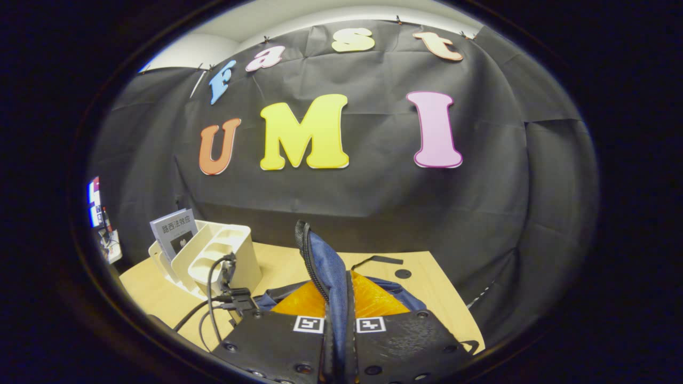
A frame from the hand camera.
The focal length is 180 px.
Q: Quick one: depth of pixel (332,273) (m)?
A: 0.118 meters
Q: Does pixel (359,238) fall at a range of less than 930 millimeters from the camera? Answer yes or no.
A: yes
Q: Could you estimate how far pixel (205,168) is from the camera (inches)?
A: 27.3 inches
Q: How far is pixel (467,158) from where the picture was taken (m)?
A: 0.431 meters
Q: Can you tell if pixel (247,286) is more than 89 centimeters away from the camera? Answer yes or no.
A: no
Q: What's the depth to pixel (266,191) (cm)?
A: 63.8 centimeters
